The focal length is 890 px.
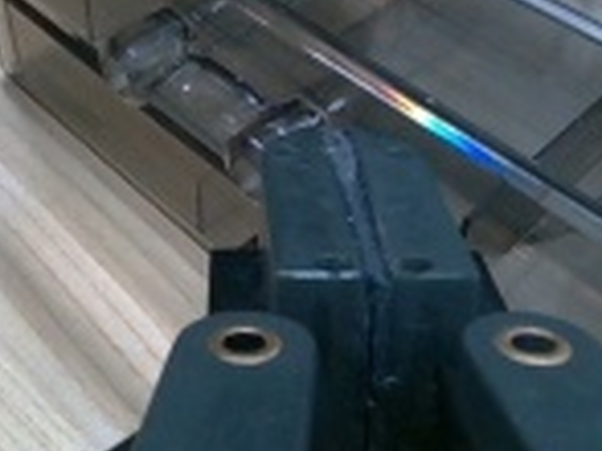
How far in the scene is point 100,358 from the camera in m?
0.19

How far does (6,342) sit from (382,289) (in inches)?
5.21

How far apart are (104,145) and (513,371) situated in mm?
165

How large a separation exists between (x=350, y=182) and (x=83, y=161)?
0.14 m

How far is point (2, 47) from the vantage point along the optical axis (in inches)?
9.07

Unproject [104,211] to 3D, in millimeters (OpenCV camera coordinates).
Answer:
(-48, -4, 214)

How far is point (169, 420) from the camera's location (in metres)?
0.06

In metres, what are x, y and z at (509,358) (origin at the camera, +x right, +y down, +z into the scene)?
(0.016, 0.010, 0.069)

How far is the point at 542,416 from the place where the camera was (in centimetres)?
6.3

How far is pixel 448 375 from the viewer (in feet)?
0.25

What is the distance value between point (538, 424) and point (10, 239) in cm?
16.7

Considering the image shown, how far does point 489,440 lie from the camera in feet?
0.22

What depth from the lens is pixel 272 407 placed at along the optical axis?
0.213ft

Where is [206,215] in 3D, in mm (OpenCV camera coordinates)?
(-21, -3, 197)

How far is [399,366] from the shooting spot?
0.08 metres

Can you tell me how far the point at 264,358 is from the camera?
0.07 metres
